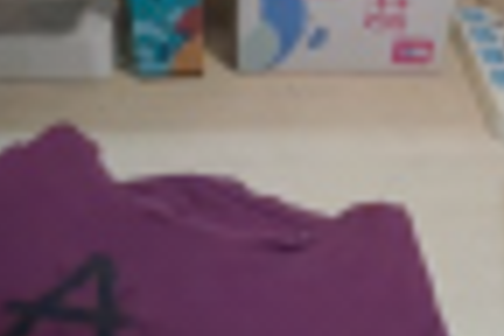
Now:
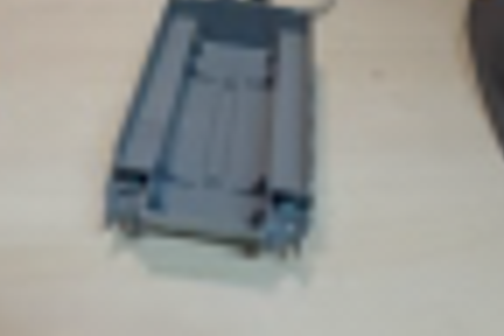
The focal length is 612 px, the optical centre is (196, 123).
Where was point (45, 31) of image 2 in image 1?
[423, 185]
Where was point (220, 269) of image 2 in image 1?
out of view
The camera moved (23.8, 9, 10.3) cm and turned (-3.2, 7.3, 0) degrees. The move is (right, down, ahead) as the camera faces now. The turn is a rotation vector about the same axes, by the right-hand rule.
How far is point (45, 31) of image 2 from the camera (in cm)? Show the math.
Match in image 1: (423, 185)
Lens distortion: too large to triangulate
Depth ≈ 42.2 cm
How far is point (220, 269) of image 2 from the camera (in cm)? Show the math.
Match in image 1: out of view, so can't triangulate
Depth ≈ 28.5 cm
